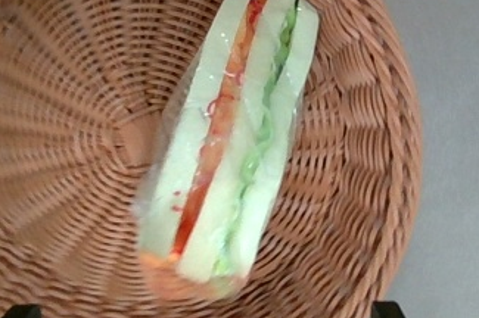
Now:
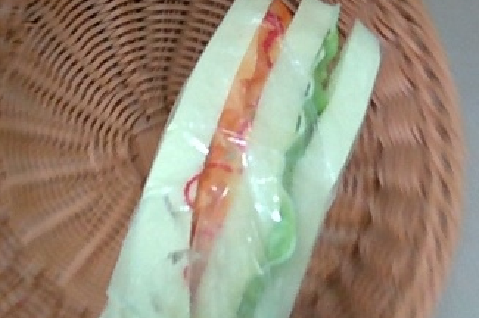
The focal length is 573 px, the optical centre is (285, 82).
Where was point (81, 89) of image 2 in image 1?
[62, 84]
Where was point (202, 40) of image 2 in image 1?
[178, 36]
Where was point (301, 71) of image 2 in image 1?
[294, 92]
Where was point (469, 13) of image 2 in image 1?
[423, 6]
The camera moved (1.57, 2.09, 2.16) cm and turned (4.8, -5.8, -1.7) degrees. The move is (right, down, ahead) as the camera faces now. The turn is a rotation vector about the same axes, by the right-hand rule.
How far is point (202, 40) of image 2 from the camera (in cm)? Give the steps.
Same point in image 1: (178, 36)
Lens distortion: small
Without the rotation = (178, 36) rotated by (-4.8, 5.8, 1.7) degrees = (238, 82)
Disparity in y = 82 - 40 = 42 px
Pixels from centre = 82 - 82 = 0 px
Depth = (focal length * move down - pixels from centre * move ahead) / disparity = (573 * 2.09 - 0 * 2.16) / 42 = (1197.57 - 0) / 42 = 1197.57 / 42 = 28.5 cm
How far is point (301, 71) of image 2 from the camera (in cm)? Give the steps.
Same point in image 1: (294, 92)
Lens distortion: small
Without the rotation = (294, 92) rotated by (-4.8, 5.8, 1.7) degrees = (352, 142)
Disparity in y = 142 - 71 = 71 px
Pixels from centre = 142 - 82 = 60 px
Depth = (focal length * move down - pixels from centre * move ahead) / disparity = (573 * 2.09 - 60 * 2.16) / 71 = (1197.57 - 129.6) / 71 = 1067.97 / 71 = 15.0 cm
